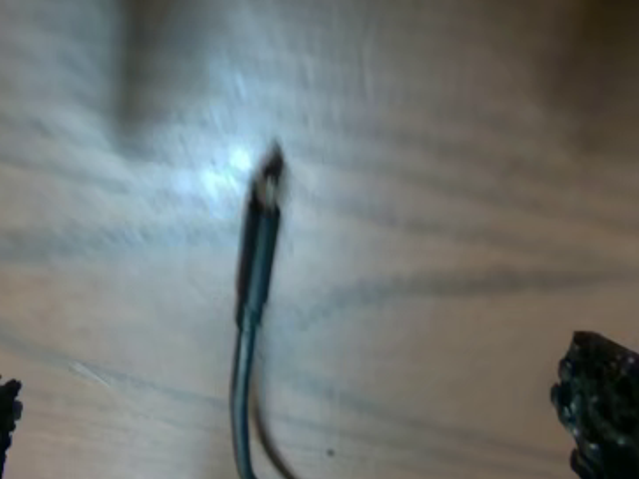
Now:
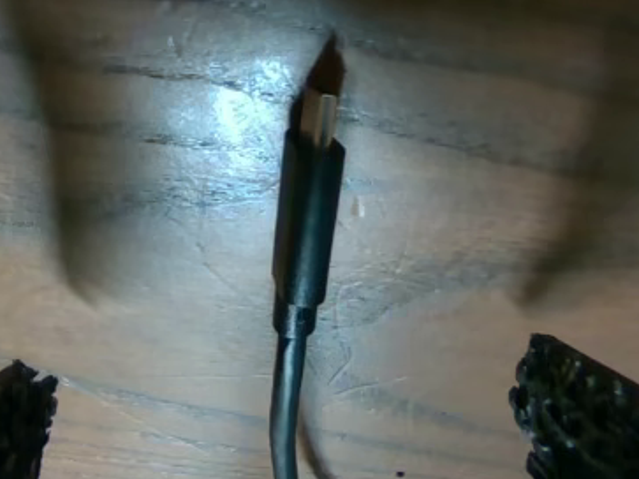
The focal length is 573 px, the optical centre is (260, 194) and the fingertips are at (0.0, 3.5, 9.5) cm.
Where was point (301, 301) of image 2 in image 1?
[253, 308]
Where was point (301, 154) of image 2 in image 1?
[255, 216]
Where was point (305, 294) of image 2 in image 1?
[256, 304]
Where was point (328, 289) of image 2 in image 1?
[274, 304]
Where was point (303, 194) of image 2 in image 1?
[254, 241]
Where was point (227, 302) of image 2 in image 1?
[205, 310]
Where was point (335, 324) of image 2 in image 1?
[280, 330]
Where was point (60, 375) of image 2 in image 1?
[75, 364]
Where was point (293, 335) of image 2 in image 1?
[245, 339]
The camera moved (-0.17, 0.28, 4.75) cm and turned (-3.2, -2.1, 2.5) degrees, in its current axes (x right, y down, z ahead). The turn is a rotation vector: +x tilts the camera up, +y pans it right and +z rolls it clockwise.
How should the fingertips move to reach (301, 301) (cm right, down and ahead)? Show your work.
Match in image 1: (253, 308)
Lens distortion: small
With the camera's turn undone = (253, 308) rotated by (3.2, 2.1, -2.5) degrees = (278, 275)
Disparity in y = 275 - 301 = -26 px
Pixels from centre = 275 - 194 = 81 px
Depth = (focal length * move down - pixels from centre * move ahead) / disparity = (573 * 0.28 - 81 * 4.75) / (-26) = (160.44 - 384.75) / (-26) = -224.31 / (-26) = 8.6 cm
Right of the camera = (x - centre x) * depth / focal length = (301 - 260) * 8.6 / 573 = 0.6 cm
Down from the camera = (y - centre y) * depth / focal length = (301 - 194) * 8.6 / 573 = 1.6 cm
Offset = (right, down, depth) - fingertips = (0.6, 1.6, 8.6) - (0.0, 3.5, 9.5) = (0.6, -1.9, -0.9) cm
Between the fingers? no
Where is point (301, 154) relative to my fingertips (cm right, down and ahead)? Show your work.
Match in image 1: (255, 216)
Lens distortion: small
With the camera's turn undone = (255, 216) rotated by (3.2, 2.1, -2.5) degrees = (276, 184)
Disparity in y = 184 - 154 = 30 px
Pixels from centre = 184 - 194 = -10 px
Depth = (focal length * move down - pixels from centre * move ahead) / disparity = (573 * 0.28 - (-10) * 4.75) / 30 = (160.44 - (-47.5)) / 30 = 207.94 / 30 = 6.9 cm
Right of the camera = (x - centre x) * depth / focal length = (301 - 260) * 6.9 / 573 = 0.5 cm
Down from the camera = (y - centre y) * depth / focal length = (154 - 194) * 6.9 / 573 = -0.5 cm
Offset = (right, down, depth) - fingertips = (0.5, -0.5, 6.9) - (0.0, 3.5, 9.5) = (0.5, -4.0, -2.6) cm
Between the fingers? no
